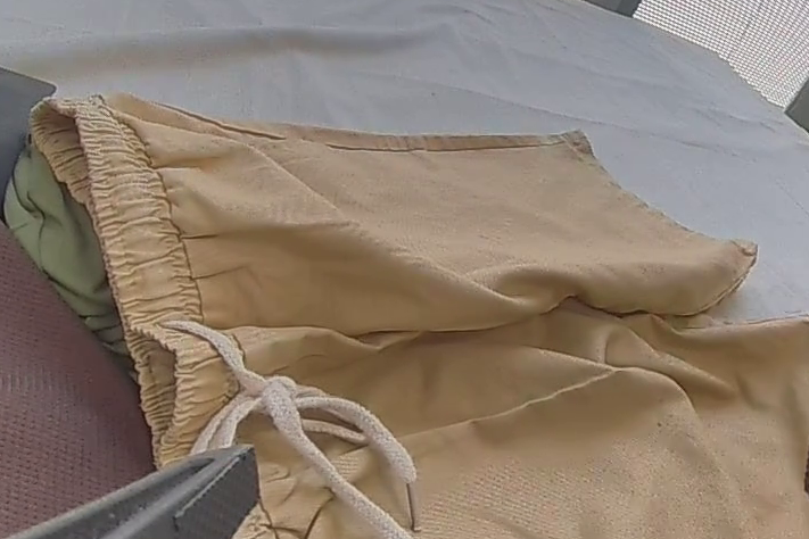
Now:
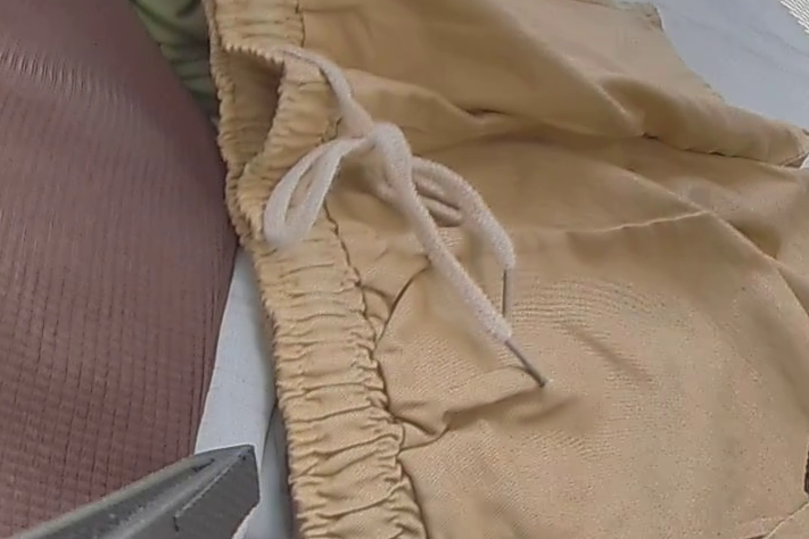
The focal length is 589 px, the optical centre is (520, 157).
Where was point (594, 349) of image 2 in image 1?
[508, 536]
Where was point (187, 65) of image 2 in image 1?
[109, 332]
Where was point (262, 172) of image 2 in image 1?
[177, 439]
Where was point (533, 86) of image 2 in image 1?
[422, 304]
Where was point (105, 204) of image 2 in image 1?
[52, 496]
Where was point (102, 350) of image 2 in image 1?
out of view
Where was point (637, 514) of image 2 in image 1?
out of view
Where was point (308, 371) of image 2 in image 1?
out of view
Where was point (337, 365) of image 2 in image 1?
out of view
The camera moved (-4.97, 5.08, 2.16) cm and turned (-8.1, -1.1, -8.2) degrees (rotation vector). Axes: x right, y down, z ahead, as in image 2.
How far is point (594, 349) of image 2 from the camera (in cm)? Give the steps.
Match in image 1: (508, 536)
Lens distortion: too large to triangulate
Depth ≈ 22.1 cm
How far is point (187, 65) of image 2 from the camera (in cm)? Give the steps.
Match in image 1: (109, 332)
Lens distortion: too large to triangulate
Depth ≈ 19.2 cm
